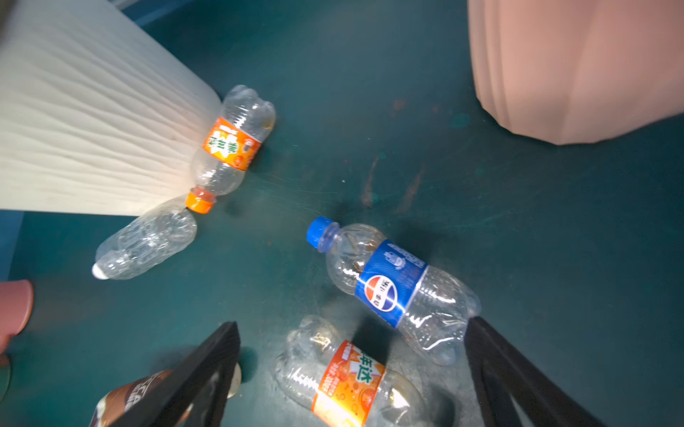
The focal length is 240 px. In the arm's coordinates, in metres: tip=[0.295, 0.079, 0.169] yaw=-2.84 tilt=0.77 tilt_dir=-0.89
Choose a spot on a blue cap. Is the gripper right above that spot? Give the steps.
Blue cap: pixel (317, 231)
Where the gripper would land: (385, 295)
Error right in the picture ≈ -0.066 m
Error up in the picture ≈ 0.050 m
Picture right, in the arm's axes = (cos(yaw), sin(yaw)) = (cos(-2.84), sin(-2.84)) = (-0.955, -0.297)
Picture up, in the arm's axes = (-sin(yaw), cos(yaw)) = (0.297, -0.955)
Move = error right × picture right + error up × picture up = -0.066 × (-0.955, -0.297) + 0.050 × (0.297, -0.955) = (0.078, -0.028) m
Goal = tip + move = (0.295, 0.079) + (0.078, -0.028) = (0.373, 0.051) m
Distance to move = √(0.078² + (-0.028)²) = 0.083 m
Lined up (within 0.02 m)? 0.083 ≥ 0.02, so no
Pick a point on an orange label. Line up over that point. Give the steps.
Orange label: pixel (352, 381)
Where the gripper would land: (385, 295)
Error right in the picture ≈ -0.029 m
Error up in the picture ≈ -0.061 m
Picture right, in the arm's axes = (cos(yaw), sin(yaw)) = (cos(-2.84), sin(-2.84)) = (-0.955, -0.297)
Picture up, in the arm's axes = (-sin(yaw), cos(yaw)) = (0.297, -0.955)
Move = error right × picture right + error up × picture up = -0.029 × (-0.955, -0.297) + (-0.061) × (0.297, -0.955) = (0.010, 0.067) m
Goal = tip + move = (0.295, 0.079) + (0.010, 0.067) = (0.305, 0.146) m
Distance to move = √(0.010² + 0.067²) = 0.068 m
Lined up already (within 0.02 m)? 0.068 ≥ 0.02, so no
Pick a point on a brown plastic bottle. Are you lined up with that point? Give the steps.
Brown plastic bottle: pixel (118, 403)
Where the gripper would land: (385, 295)
Error right in the picture ≈ -0.297 m
Error up in the picture ≈ -0.116 m
Picture right, in the arm's axes = (cos(yaw), sin(yaw)) = (cos(-2.84), sin(-2.84)) = (-0.955, -0.297)
Picture up, in the arm's axes = (-sin(yaw), cos(yaw)) = (0.297, -0.955)
Move = error right × picture right + error up × picture up = -0.297 × (-0.955, -0.297) + (-0.116) × (0.297, -0.955) = (0.249, 0.199) m
Goal = tip + move = (0.295, 0.079) + (0.249, 0.199) = (0.544, 0.278) m
Distance to move = √(0.249² + 0.199²) = 0.319 m
Lined up (within 0.02 m)? 0.319 ≥ 0.02, so no
